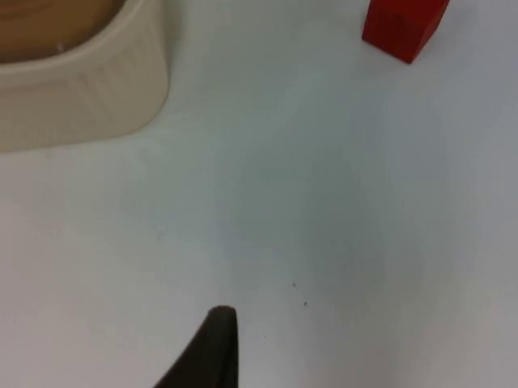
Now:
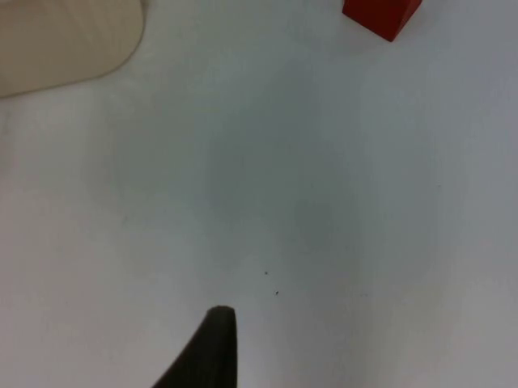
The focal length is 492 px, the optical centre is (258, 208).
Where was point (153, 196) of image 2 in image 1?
[186, 211]
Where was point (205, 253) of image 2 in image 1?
[234, 265]
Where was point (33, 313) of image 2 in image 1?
[75, 321]
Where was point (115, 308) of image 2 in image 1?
[151, 317]
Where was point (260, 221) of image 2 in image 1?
[286, 235]
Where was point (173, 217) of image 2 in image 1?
[204, 231]
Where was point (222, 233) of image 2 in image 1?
[250, 246]
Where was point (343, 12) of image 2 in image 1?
[363, 38]
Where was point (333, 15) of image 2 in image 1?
[354, 41]
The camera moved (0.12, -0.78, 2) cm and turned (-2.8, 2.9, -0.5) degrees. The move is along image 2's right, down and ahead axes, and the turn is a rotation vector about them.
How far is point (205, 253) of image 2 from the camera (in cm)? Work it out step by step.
Match in image 1: (234, 265)
Lens distortion: small
Without the rotation = (234, 265) rotated by (2.8, -2.9, 0.5) degrees = (209, 241)
Disparity in y = 241 − 253 = -12 px
Pixels from centre = 241 − 208 = 33 px
Depth = (focal length × move down − pixels from centre × move ahead) / disparity = (492 × (-0.78) − 33 × 2) / (-12) = (-383.76 − 66) / (-12) = -449.76 / (-12) = 37.5 cm
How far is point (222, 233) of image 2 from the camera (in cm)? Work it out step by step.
Match in image 1: (250, 246)
Lens distortion: small
Without the rotation = (250, 246) rotated by (2.8, -2.9, 0.5) degrees = (225, 222)
Disparity in y = 222 − 233 = -11 px
Pixels from centre = 222 − 208 = 14 px
Depth = (focal length × move down − pixels from centre × move ahead) / disparity = (492 × (-0.78) − 14 × 2) / (-11) = (-383.76 − 28) / (-11) = -411.76 / (-11) = 37.4 cm
